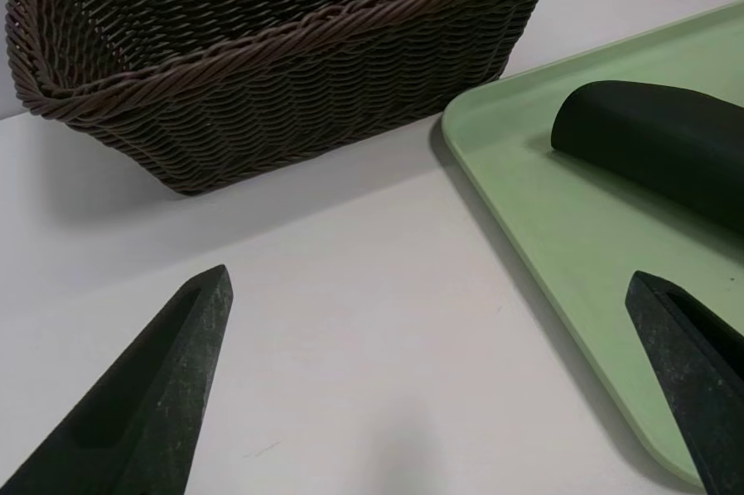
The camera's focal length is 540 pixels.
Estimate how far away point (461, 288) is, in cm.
27.6
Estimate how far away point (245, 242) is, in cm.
31.2
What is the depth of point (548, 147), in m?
0.322
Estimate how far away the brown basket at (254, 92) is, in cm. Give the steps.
Actual size ≈ 23.8 cm
Edges: (17, 98), (453, 98)
Size in pixels = 453 − 17 = 436 px
Depth = focal length × actual size ÷ size in pixels = 540 × 23.8 ÷ 436 = 29.5 cm
